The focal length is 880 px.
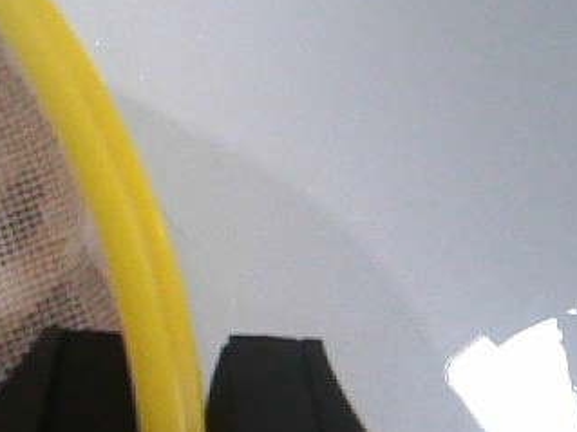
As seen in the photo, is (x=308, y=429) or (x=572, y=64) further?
(x=572, y=64)

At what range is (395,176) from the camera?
0.756 feet

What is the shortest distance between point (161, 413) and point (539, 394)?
15.9cm

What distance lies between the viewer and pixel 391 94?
232mm

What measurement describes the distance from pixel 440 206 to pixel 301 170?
36mm

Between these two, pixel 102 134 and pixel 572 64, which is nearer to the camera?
pixel 102 134

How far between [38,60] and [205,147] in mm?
131

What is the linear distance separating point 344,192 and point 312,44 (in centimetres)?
3.9

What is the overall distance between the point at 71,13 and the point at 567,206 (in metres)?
0.14

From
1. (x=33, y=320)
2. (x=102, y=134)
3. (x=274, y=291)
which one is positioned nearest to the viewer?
(x=102, y=134)

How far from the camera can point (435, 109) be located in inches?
9.19

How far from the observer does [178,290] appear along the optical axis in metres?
0.10

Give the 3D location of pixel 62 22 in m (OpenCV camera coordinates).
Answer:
(-0.025, -0.022, 0.097)

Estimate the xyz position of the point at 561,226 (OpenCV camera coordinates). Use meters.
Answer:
(0.068, 0.003, 0.234)

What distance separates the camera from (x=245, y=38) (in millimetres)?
229

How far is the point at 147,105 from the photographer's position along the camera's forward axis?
0.736 ft

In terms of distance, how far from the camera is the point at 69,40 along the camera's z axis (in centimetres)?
9.6

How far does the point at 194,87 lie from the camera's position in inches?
8.91

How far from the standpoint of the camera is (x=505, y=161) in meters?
0.23

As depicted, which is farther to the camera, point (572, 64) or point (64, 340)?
point (572, 64)

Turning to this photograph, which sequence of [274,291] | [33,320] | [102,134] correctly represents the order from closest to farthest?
[102,134]
[33,320]
[274,291]

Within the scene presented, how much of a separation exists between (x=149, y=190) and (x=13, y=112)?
0.05 meters

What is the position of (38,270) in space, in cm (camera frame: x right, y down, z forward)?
(-3.8, 0.8, 13.2)
